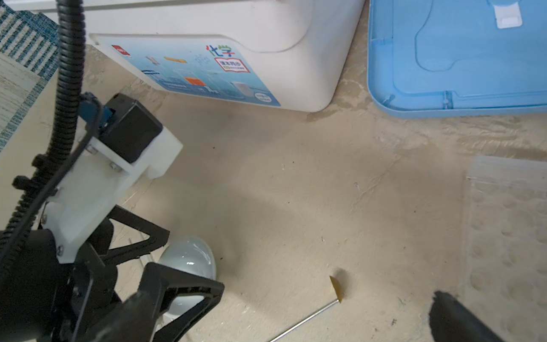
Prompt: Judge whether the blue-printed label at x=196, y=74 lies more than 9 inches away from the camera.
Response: yes

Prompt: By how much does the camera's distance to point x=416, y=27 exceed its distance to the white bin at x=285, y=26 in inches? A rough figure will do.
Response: 3

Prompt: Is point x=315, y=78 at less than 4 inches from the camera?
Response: no

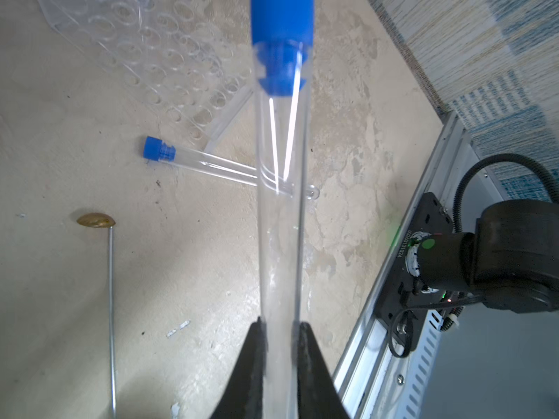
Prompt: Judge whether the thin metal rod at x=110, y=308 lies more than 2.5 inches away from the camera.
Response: yes

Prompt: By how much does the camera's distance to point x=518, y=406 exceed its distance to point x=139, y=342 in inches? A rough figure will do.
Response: 8

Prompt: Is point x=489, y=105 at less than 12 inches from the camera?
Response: no

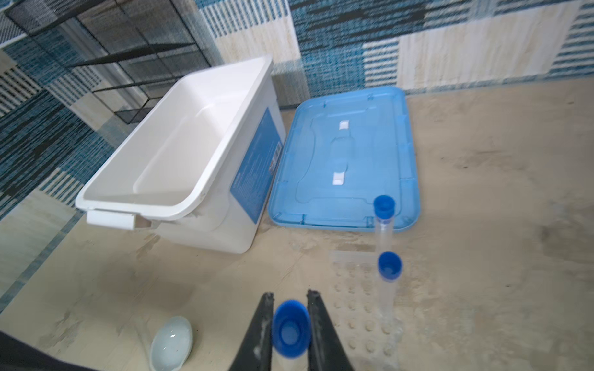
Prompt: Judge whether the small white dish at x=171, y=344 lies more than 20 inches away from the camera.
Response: no

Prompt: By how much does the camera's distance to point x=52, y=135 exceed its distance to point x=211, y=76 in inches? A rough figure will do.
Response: 5

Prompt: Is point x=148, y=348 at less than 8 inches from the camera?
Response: no

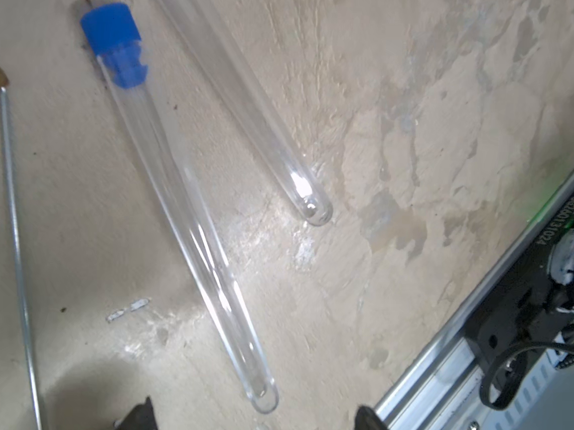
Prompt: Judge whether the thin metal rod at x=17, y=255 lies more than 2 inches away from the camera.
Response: yes

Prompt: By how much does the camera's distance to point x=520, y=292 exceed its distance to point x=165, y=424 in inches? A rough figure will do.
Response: 4

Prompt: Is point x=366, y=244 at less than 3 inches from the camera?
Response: no

